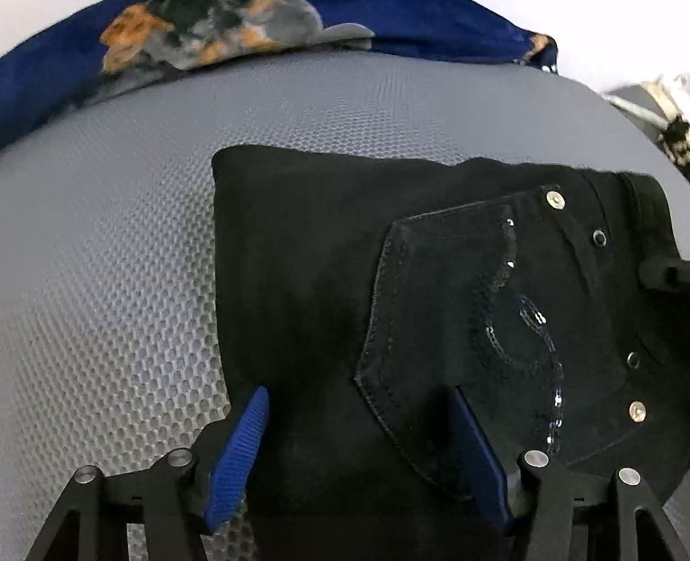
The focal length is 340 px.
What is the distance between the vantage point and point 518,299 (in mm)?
131

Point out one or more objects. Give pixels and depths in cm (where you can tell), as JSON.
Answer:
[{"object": "grey mesh mattress", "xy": [76, 285]}, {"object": "black pants", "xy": [440, 285], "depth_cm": 13.2}]

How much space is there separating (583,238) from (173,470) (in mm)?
197

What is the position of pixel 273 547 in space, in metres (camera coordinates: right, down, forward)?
(-0.025, 0.090, 0.089)

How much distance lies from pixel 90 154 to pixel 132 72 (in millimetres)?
114

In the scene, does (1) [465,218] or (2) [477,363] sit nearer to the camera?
(2) [477,363]

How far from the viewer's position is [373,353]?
118mm

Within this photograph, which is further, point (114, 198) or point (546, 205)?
point (114, 198)

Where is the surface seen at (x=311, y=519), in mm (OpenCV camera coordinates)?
(-12, 78, 93)

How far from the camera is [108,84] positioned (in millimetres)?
245

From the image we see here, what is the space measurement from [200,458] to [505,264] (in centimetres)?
13.4

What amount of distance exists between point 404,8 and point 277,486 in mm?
432

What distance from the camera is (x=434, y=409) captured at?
0.360 ft

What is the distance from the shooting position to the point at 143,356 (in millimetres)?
132

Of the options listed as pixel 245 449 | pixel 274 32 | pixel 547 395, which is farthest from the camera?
pixel 274 32

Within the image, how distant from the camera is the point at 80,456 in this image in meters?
0.101

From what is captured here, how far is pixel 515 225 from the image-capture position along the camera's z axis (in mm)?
147

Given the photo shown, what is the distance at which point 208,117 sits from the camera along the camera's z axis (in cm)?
23.5
